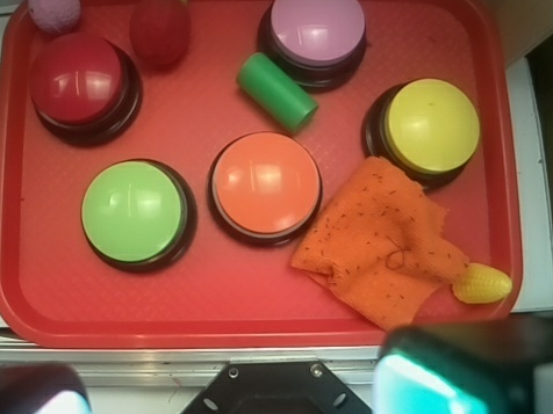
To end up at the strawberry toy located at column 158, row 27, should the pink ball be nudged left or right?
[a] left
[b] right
b
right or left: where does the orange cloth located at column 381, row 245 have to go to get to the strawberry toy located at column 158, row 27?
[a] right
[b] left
b
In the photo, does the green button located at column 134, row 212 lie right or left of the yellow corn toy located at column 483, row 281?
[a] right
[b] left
b
